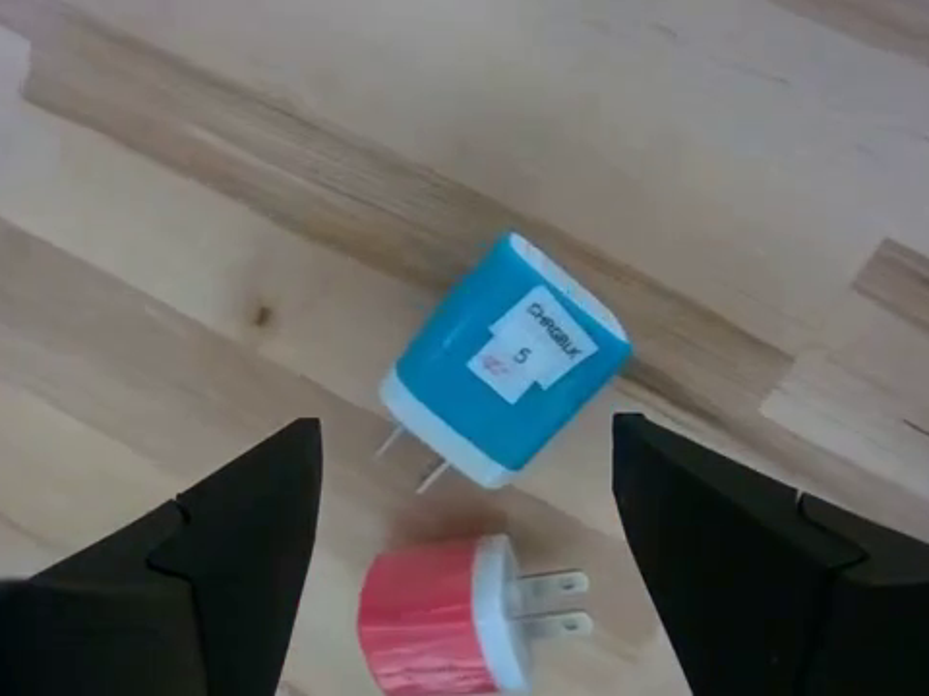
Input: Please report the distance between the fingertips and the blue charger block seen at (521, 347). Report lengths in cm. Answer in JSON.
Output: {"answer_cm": 2.0}
